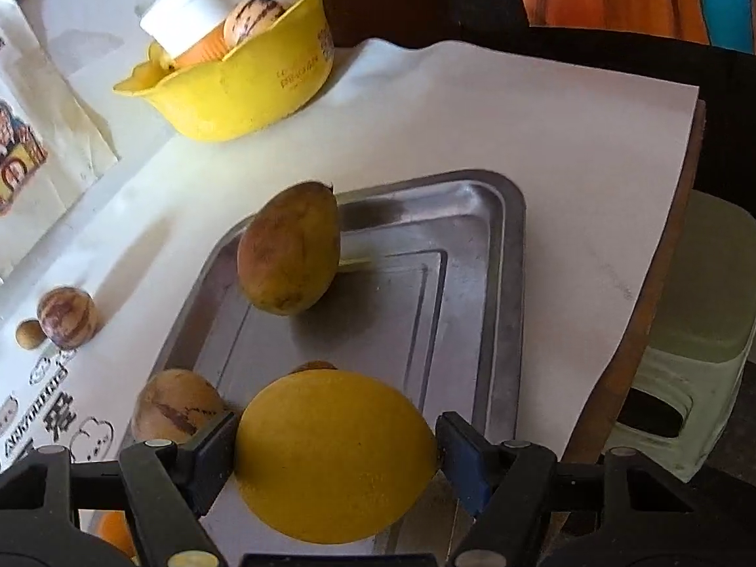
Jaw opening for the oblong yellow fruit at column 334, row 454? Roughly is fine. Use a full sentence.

A gripper closing on the oblong yellow fruit at column 334, row 454 needs an opening of about 2 in.

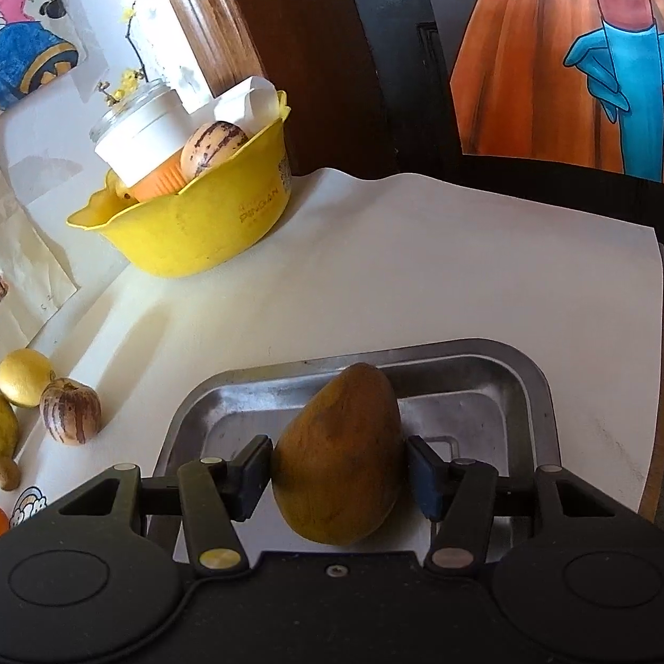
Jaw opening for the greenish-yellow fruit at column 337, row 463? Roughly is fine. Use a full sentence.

A gripper closing on the greenish-yellow fruit at column 337, row 463 needs an opening of about 2 in.

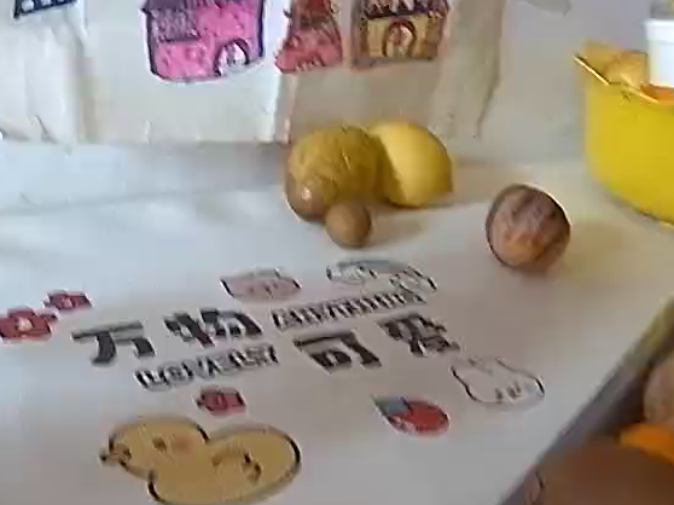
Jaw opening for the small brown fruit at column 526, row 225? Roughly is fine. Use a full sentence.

A gripper closing on the small brown fruit at column 526, row 225 needs an opening of about 2 in.

